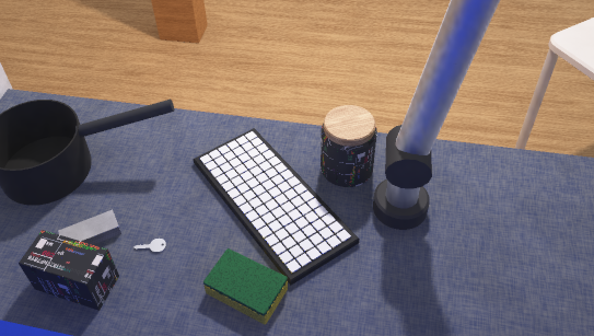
How far into the scene is the jar located at (348,146), counting from the camera? Tell me briefly. Roughly 0.963 m from the viewpoint.
How far off is the pot located at (41,141) from the keyboard located at (276,205)? Tell me briefly. Just about 0.480 m.
What depth would a depth sensor at the camera report for the block located at (93,229)? Tell me briefly. Depth: 0.965 m.
In the actual world, the jar located at (348,146) is how far from the spot at (18,116)? Answer in a sentence. My estimate is 0.598 m.
I need to know if the pot located at (41,141) is closer than 2 m to the camera. Answer yes or no. Yes.
Camera distance of the keyboard located at (276,205)? Tell me briefly. Maybe 0.998 m.
Hey, which is nearer the camera, the spot at (18,116) or the spot at (438,20)? Tell me briefly. Looks like the spot at (18,116).
